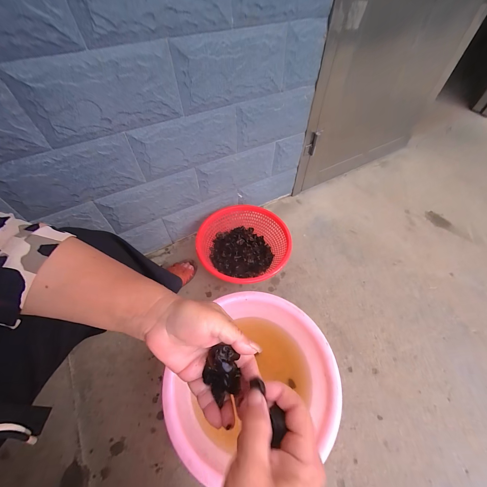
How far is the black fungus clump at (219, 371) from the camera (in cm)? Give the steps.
Opposite edges: (216, 344), (221, 407)
Real size ≈ 6.3 cm
Apparent size = √((221 − 216)² + (407 − 344)²) = 63 px
Focal length ≈ 220 px
Distance from the camera = focal length × real size / apparent size = 220 × 6.3 / 63 = 22.0 cm
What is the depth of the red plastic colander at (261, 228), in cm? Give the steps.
Opposite edges: (195, 244), (292, 244)
Real size ≈ 32.5 cm
Apparent size = 292 − 195 = 97 px
Distance from the camera = focal length × real size / apparent size = 220 × 32.5 / 97 = 73.7 cm
